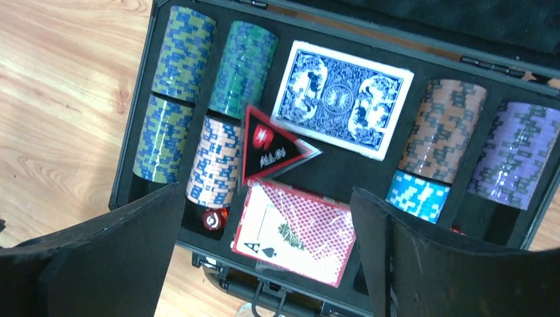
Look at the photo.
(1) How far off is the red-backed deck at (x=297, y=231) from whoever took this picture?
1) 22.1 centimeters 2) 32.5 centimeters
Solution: 1
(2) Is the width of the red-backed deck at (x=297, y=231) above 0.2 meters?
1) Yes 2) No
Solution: 2
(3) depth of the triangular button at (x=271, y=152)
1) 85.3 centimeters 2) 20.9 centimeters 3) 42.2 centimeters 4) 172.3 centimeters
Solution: 2
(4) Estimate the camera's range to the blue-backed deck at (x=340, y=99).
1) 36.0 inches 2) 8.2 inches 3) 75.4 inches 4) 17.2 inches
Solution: 2
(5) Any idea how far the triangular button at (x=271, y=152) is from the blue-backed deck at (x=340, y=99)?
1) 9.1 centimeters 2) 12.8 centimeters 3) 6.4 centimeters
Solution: 3
